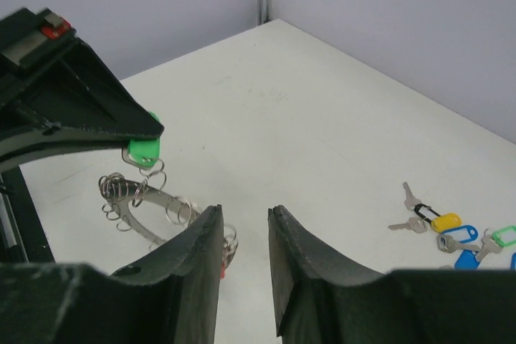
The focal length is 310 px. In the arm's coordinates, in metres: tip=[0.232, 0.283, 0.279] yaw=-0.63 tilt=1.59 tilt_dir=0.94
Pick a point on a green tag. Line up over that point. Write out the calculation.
Green tag: at (143, 150)
Going straight down, the gripper lands at: (258, 341)
Offset right in the picture ≈ -0.076 m
Offset up in the picture ≈ 0.076 m
Picture right, in the arm's axes = (cos(yaw), sin(yaw)) = (cos(-0.63), sin(-0.63)) = (0.808, -0.589)
Picture up, in the arm's axes = (-sin(yaw), cos(yaw)) = (0.589, 0.808)
Move = offset right × picture right + offset up × picture up = -0.076 × (0.808, -0.589) + 0.076 × (0.589, 0.808) = (-0.017, 0.106) m
New position = tip + move = (0.232, 0.283) + (-0.017, 0.106) = (0.215, 0.389) m
Length of the move = √((-0.017)² + 0.106²) = 0.107 m
Lined up before moving (within 0.02 m)? 0.107 ≥ 0.02, so no
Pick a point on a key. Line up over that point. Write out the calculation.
Key: at (489, 245)
Going straight down, the gripper lands at: (258, 341)
Offset right in the picture ≈ 0.314 m
Offset up in the picture ≈ 0.113 m
Picture right, in the arm's axes = (cos(yaw), sin(yaw)) = (cos(-0.63), sin(-0.63)) = (0.808, -0.589)
Picture up, in the arm's axes = (-sin(yaw), cos(yaw)) = (0.589, 0.808)
Move = offset right × picture right + offset up × picture up = 0.314 × (0.808, -0.589) + 0.113 × (0.589, 0.808) = (0.320, -0.094) m
New position = tip + move = (0.232, 0.283) + (0.320, -0.094) = (0.552, 0.189) m
Length of the move = √(0.320² + (-0.094)²) = 0.334 m
Lined up before moving (within 0.02 m)? 0.334 ≥ 0.02, so no
